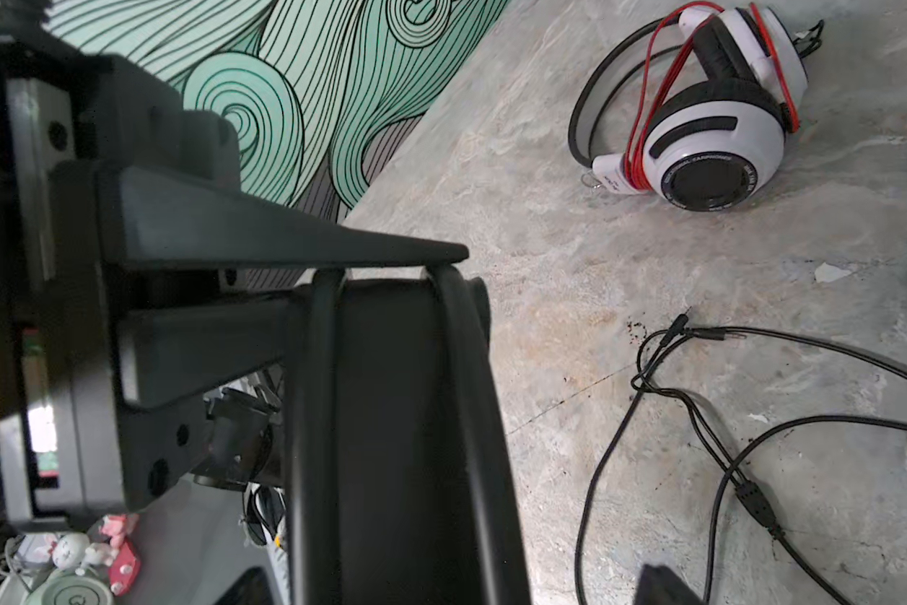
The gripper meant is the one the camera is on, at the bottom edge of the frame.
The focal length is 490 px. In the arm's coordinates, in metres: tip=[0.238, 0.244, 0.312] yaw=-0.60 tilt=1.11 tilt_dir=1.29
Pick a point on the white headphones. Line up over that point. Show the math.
White headphones: pixel (715, 112)
Spot straight below the gripper: (447, 592)
Gap right in the image ≈ 0.100 m
Gap up in the image ≈ 0.288 m
Image right, in the arm's axes = (cos(yaw), sin(yaw)) = (cos(-0.60), sin(-0.60)) = (0.825, -0.565)
Image up, in the arm's axes = (-sin(yaw), cos(yaw)) = (0.565, 0.825)
Move = gap right × image right + gap up × image up = 0.100 × (0.825, -0.565) + 0.288 × (0.565, 0.825) = (0.245, 0.181) m
Goal = tip + move = (0.238, 0.244) + (0.245, 0.181) = (0.483, 0.425) m
Length of the move = √(0.245² + 0.181²) = 0.305 m
Lined up already (within 0.02 m)? 0.305 ≥ 0.02, so no
